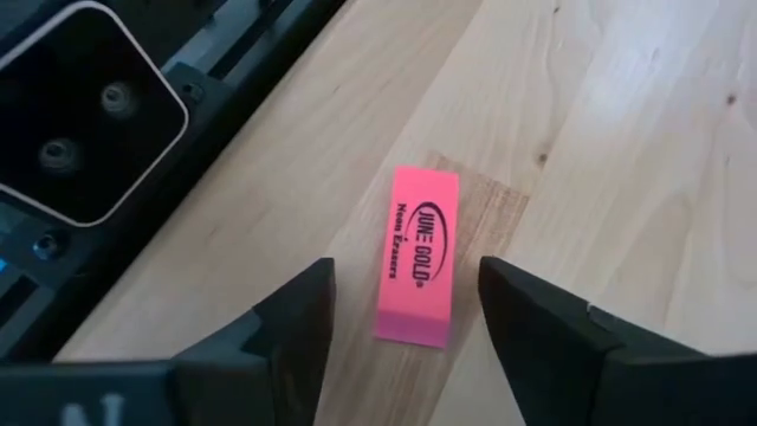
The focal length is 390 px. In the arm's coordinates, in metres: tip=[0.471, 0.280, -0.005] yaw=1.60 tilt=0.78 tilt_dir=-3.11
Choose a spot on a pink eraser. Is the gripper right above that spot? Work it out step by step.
Pink eraser: at (421, 253)
Where the gripper would land: (413, 277)
Gap right in the image ≈ 0.002 m
Gap up in the image ≈ 0.006 m
Image right, in the arm's axes = (cos(yaw), sin(yaw)) = (cos(1.60), sin(1.60)) = (-0.029, 1.000)
Image up, in the arm's axes = (-sin(yaw), cos(yaw)) = (-1.000, -0.029)
Move = gap right × image right + gap up × image up = 0.002 × (-0.029, 1.000) + 0.006 × (-1.000, -0.029) = (-0.006, 0.002) m
New position = tip + move = (0.471, 0.280) + (-0.006, 0.002) = (0.465, 0.282) m
Length of the move = √((-0.006)² + 0.002²) = 0.006 m
Lined up (within 0.02 m)? 0.006 < 0.02, so yes
